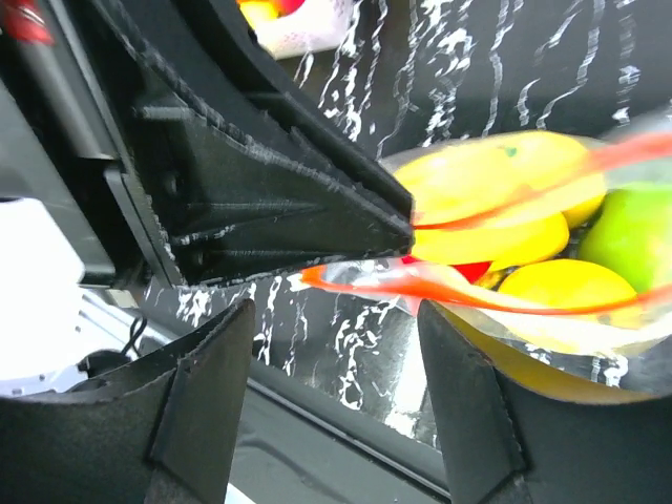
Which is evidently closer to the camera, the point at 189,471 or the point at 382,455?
the point at 189,471

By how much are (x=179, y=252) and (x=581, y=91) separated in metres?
0.35

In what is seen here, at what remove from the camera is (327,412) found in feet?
1.46

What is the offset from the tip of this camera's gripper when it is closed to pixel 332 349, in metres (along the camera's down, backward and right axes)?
(0.081, -0.296, -0.007)

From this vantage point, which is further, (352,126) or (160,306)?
(160,306)

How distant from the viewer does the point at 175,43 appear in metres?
0.09

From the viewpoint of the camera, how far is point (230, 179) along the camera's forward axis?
119mm

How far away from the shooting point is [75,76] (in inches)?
3.44

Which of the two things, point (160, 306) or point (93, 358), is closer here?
point (93, 358)

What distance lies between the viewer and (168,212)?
11.7 centimetres

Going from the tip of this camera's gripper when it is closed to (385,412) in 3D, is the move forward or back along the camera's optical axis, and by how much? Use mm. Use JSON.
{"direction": "forward", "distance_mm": 256}

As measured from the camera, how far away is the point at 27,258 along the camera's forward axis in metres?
0.65

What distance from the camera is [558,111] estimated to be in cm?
34.5

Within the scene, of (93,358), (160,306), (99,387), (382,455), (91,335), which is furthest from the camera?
(91,335)

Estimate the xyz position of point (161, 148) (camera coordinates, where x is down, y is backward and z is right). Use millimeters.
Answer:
(-29, -110, -48)

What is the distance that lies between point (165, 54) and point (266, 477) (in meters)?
0.49

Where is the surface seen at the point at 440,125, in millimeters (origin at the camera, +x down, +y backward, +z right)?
(-128, -401, 98)

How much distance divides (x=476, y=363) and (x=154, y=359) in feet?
0.23

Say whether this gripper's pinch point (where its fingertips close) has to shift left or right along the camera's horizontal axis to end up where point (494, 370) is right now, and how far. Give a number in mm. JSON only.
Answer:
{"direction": "right", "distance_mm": 34}

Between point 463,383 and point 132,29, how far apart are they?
10.6 cm

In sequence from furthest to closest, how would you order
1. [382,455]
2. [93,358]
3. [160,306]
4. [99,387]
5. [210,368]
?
[160,306] > [93,358] > [382,455] > [210,368] > [99,387]

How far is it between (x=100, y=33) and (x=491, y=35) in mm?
388

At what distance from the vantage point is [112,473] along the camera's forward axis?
0.200 feet

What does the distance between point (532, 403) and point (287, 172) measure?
3.30 inches

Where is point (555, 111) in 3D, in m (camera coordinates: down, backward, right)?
(-0.123, -0.346, 0.183)

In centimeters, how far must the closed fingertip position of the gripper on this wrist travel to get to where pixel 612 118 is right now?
30.8

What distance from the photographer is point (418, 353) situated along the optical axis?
0.39 meters
